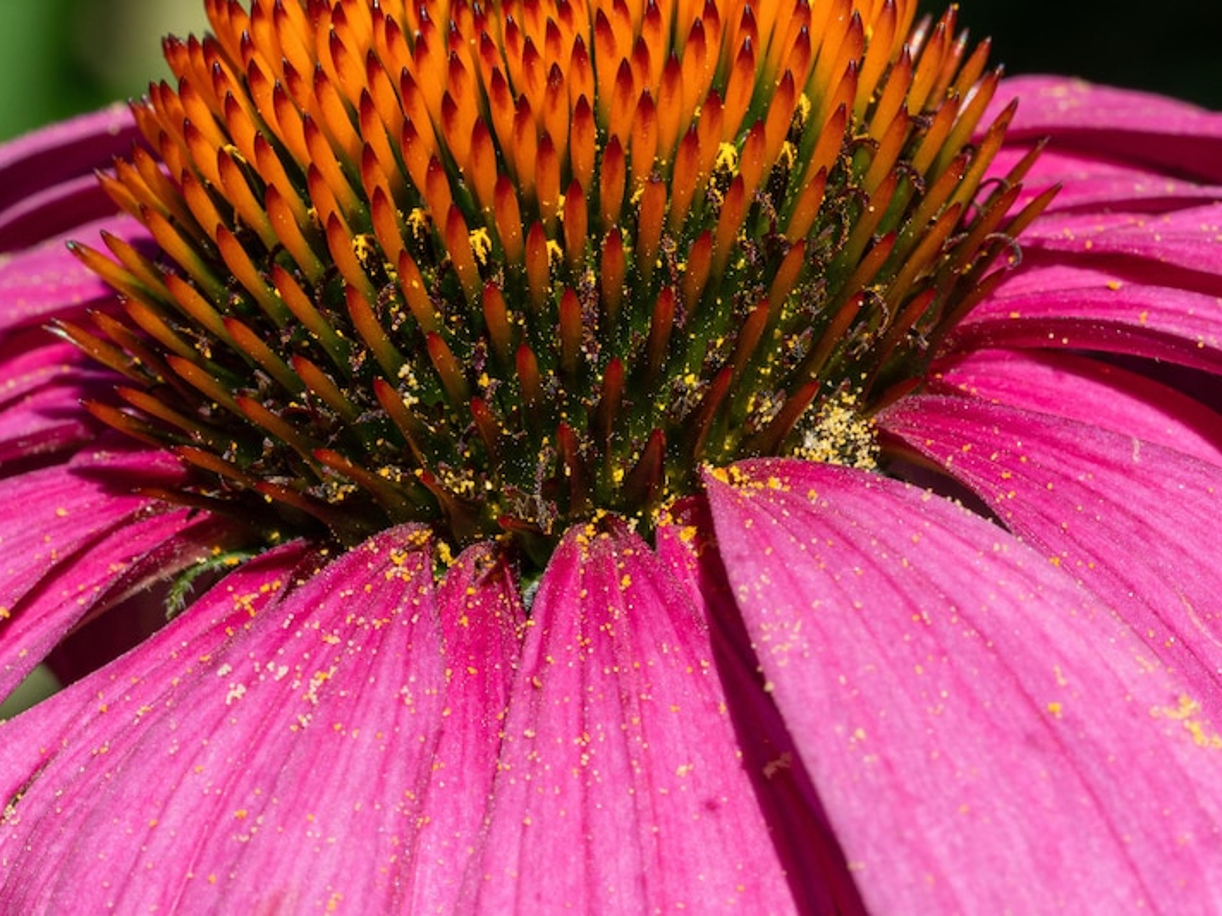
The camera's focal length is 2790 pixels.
Q: How long would a straight line from the drooping petal near (985, 714) to the spiky flower cone near (545, 210) be? Answer in a sentence.
A: It's about 1.1 inches.
Q: Give the depth of the spiky flower cone near (545, 210) relative to the camera. Answer in a sentence.
A: It's roughly 3.8 inches from the lens.
Q: How long would a straight line from point (1006, 643) to point (815, 526) be? Tell me briefly.
A: Somewhere around 0.3 inches.
Q: From where this photo was taken, how far away is the drooping petal near (985, 714)? Tell me briefly.
A: About 3.1 inches.
Q: what is distance of point (1006, 643) to the camera
Answer in a sentence.
A: That's 3.2 inches.
